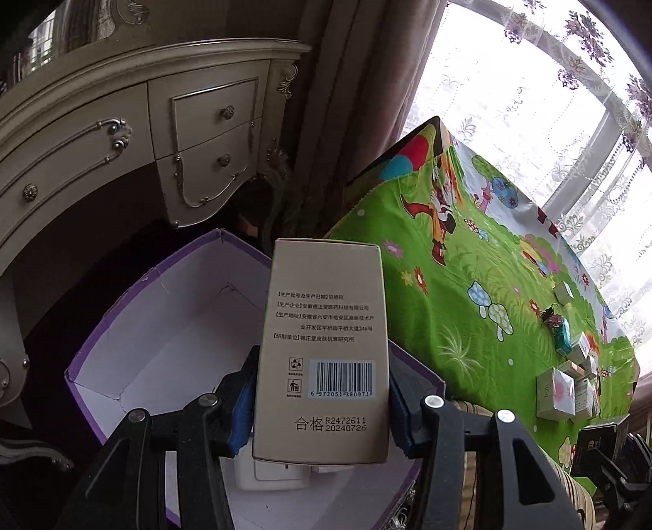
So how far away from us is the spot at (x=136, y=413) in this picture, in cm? 5.7 centimetres
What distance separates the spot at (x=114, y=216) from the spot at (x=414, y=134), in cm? 55.1 centimetres
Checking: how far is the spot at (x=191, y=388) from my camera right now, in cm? 25.1 centimetres
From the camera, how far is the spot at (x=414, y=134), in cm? 39.5 centimetres
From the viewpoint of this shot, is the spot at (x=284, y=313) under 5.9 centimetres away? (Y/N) N
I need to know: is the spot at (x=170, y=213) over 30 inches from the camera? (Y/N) N
